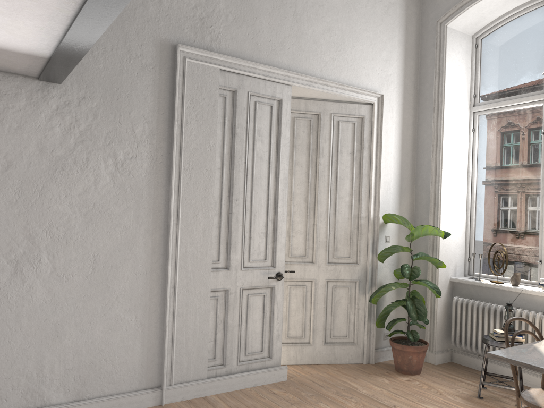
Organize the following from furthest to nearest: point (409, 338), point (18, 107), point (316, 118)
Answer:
point (316, 118) > point (409, 338) > point (18, 107)

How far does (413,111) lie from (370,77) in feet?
2.44

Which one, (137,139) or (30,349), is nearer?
(30,349)

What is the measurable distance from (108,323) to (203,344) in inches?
33.4

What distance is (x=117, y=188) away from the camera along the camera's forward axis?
3618 mm

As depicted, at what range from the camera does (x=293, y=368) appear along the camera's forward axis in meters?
4.82

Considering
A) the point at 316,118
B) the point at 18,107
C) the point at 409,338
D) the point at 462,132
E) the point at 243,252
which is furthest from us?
the point at 462,132

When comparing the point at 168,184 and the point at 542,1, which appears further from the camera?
the point at 542,1

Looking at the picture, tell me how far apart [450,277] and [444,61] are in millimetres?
2394

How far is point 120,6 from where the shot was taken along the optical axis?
2.05m

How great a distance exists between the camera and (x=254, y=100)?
433 cm

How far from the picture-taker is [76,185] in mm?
3454

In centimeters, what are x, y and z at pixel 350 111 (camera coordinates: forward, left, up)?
(507, -85, 104)

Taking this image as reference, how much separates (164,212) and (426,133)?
126 inches

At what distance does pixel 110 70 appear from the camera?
11.7 ft

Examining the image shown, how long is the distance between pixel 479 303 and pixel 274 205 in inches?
95.0

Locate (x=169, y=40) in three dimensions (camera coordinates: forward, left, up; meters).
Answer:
(3.84, 0.83, 1.36)

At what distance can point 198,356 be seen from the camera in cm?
401

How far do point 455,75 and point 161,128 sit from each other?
11.2ft

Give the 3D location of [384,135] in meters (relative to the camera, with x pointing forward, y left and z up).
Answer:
(5.21, -1.25, 0.81)

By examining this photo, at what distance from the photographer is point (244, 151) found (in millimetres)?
4251

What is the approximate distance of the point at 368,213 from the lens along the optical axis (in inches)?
201

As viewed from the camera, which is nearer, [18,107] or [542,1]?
[18,107]
